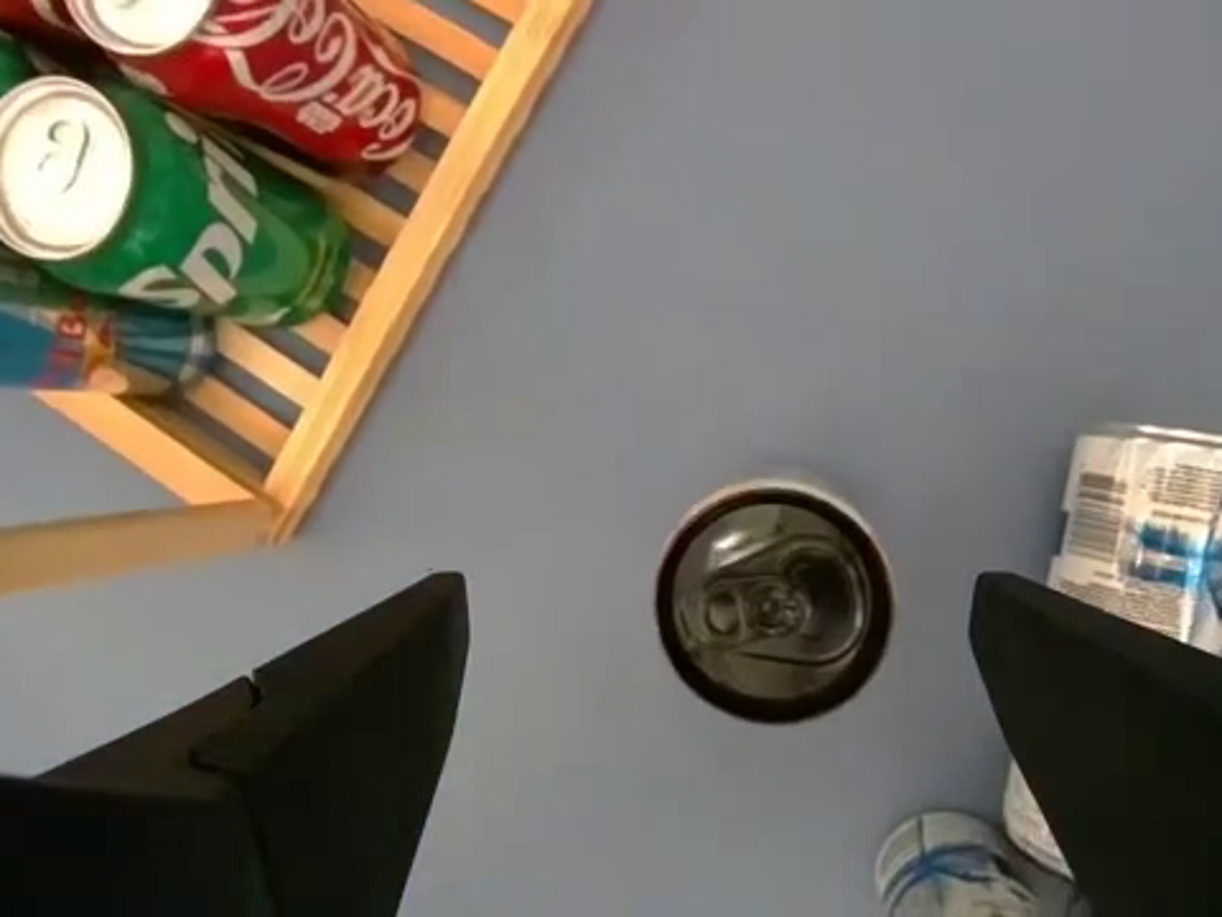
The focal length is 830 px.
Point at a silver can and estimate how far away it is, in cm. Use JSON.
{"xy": [945, 864], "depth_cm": 29.0}
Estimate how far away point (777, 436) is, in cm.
33.7
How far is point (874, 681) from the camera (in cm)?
33.6
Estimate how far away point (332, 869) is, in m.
0.071
